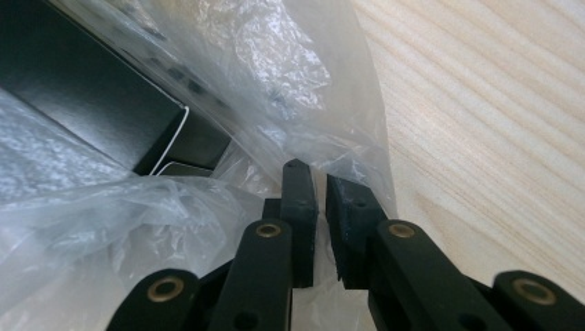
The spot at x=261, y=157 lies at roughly 12 cm from the camera.
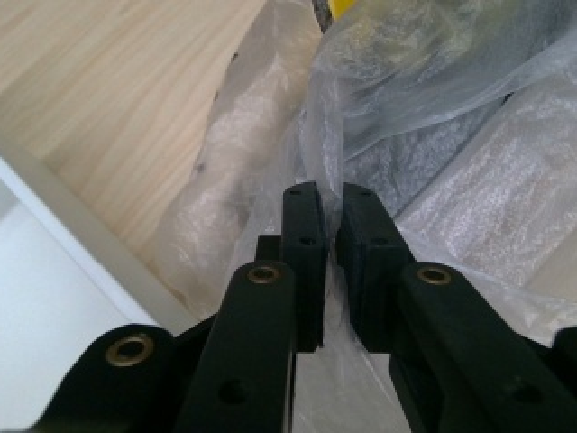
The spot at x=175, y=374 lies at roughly 6 cm from the camera.
